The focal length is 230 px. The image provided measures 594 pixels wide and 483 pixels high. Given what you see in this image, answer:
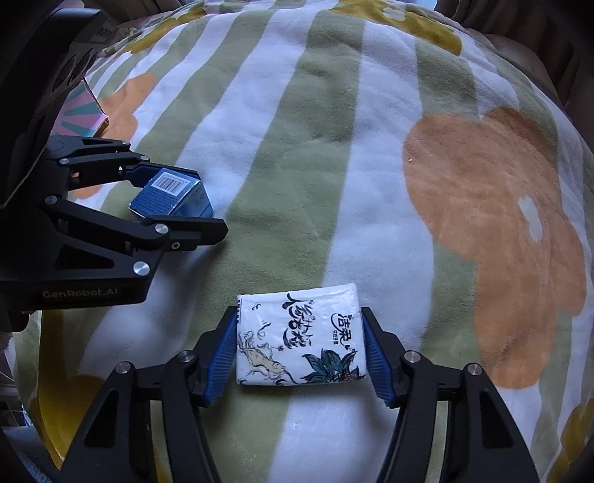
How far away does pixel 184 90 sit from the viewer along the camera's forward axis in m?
0.197

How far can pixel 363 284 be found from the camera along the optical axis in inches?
4.83

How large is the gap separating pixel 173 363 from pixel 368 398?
0.094 metres

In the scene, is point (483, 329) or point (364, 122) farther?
point (364, 122)

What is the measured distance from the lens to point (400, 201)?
13.9cm

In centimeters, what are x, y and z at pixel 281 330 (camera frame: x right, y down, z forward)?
(-0.7, 3.6, 10.1)

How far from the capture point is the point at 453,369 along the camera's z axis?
0.215 feet

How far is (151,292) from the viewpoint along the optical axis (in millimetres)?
127

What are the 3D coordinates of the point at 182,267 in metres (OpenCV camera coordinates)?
(-0.073, 0.009, 0.132)

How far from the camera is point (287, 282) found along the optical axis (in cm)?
12.7

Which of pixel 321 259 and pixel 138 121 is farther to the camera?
pixel 138 121

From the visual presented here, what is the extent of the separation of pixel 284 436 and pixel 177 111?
28.8 cm

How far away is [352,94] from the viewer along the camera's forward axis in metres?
0.167

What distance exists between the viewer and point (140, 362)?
0.101 meters

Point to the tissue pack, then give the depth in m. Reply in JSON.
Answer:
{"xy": [300, 334], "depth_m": 0.099}

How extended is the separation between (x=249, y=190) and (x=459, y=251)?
147mm

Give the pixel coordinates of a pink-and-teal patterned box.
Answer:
(84,111)

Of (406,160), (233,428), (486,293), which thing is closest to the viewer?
(233,428)

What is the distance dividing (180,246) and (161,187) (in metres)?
0.041
